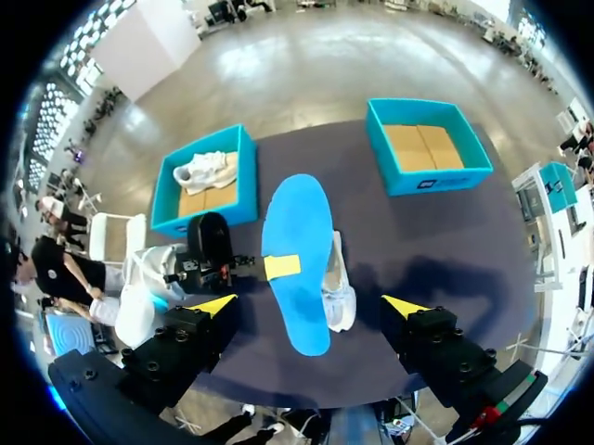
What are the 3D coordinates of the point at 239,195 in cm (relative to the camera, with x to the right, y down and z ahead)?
(-18.5, -8.6, 48.8)

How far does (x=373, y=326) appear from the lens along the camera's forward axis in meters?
0.477

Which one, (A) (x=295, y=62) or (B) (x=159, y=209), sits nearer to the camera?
(B) (x=159, y=209)

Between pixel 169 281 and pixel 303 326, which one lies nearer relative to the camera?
pixel 169 281

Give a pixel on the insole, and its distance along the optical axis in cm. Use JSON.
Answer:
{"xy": [299, 250], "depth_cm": 23.1}

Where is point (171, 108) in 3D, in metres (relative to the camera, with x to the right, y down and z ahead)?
(-2.400, -2.060, 2.264)

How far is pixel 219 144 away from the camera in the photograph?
59.7 cm

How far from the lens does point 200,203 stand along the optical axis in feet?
2.137

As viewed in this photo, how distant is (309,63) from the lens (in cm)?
196.5

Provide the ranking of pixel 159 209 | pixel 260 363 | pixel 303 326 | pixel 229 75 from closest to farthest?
pixel 303 326 → pixel 260 363 → pixel 159 209 → pixel 229 75

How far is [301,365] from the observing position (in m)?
0.474

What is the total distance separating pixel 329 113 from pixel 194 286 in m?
1.909

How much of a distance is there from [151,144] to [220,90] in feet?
4.456

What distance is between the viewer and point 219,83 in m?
2.155

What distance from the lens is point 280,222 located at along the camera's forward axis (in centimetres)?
24.0

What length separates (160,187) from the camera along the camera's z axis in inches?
21.78

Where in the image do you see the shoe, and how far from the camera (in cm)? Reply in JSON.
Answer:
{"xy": [339, 292], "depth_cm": 42.3}

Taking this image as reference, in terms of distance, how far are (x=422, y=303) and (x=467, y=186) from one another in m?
0.430

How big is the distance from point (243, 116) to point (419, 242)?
6.947 ft
